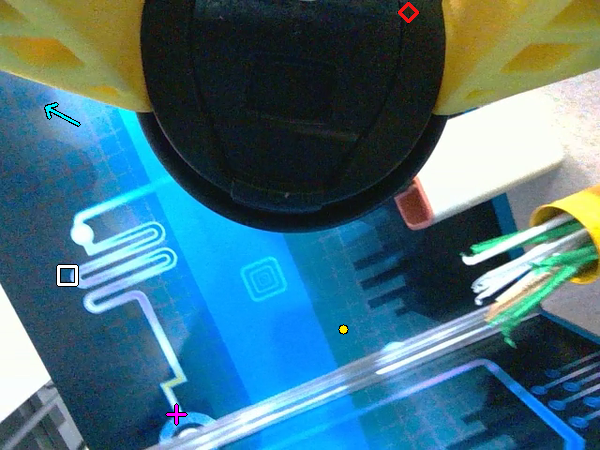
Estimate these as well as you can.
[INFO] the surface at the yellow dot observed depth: 0.740 m
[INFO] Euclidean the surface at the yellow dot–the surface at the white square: 0.542 m
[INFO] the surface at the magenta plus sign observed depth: 0.729 m
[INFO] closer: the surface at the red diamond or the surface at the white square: the surface at the red diamond
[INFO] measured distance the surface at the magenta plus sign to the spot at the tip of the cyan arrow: 0.629 m
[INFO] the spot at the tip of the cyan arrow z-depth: 0.641 m
